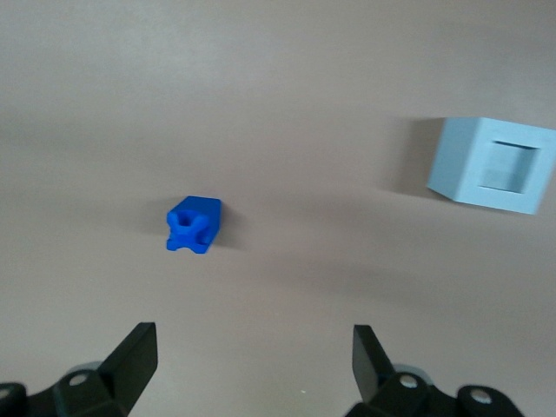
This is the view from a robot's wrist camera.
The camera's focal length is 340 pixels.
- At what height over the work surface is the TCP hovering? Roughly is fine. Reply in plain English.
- The tips are 12 inches up.
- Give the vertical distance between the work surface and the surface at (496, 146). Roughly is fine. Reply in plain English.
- It's 3 inches up.
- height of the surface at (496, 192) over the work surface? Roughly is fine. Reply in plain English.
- It's 3 inches up.
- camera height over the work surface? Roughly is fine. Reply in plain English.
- The camera is at 17 inches.
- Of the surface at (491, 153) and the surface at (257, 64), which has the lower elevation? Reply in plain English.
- The surface at (257, 64) is lower.
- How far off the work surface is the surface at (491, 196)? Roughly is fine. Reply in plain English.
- It's 3 inches up.
